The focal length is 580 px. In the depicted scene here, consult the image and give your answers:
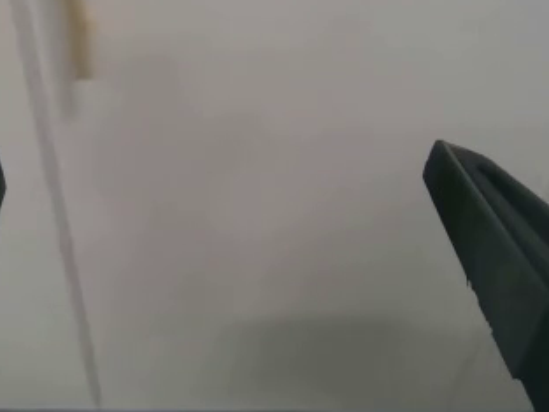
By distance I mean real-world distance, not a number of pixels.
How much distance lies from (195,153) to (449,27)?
0.19 metres

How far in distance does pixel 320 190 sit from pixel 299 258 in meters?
0.08

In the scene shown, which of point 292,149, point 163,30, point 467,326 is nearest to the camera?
point 163,30

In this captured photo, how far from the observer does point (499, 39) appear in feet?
1.32

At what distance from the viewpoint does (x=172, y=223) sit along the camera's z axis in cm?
48.0

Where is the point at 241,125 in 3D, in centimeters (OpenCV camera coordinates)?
(-2.6, -5.9, 42.0)

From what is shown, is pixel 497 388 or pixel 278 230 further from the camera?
pixel 497 388

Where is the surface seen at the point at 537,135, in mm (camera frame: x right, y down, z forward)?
(191, -52, 461)

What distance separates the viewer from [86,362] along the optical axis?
1.989ft

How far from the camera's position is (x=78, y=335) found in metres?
0.57

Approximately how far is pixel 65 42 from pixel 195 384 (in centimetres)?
43.0

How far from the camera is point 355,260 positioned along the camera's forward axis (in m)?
0.53

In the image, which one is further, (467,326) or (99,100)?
(467,326)

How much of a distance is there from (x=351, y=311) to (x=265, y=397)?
0.18 meters

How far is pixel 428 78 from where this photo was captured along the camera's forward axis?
1.362ft

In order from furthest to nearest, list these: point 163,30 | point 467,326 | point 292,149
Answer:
1. point 467,326
2. point 292,149
3. point 163,30

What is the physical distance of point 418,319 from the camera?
60.0cm

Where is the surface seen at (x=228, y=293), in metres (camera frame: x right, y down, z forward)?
(-0.045, 0.083, 0.548)

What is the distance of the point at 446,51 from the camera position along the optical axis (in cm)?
40.2

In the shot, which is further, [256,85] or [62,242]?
[62,242]

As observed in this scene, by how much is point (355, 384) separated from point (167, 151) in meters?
0.38

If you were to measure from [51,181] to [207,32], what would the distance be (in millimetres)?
176

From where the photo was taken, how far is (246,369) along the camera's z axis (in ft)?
2.09
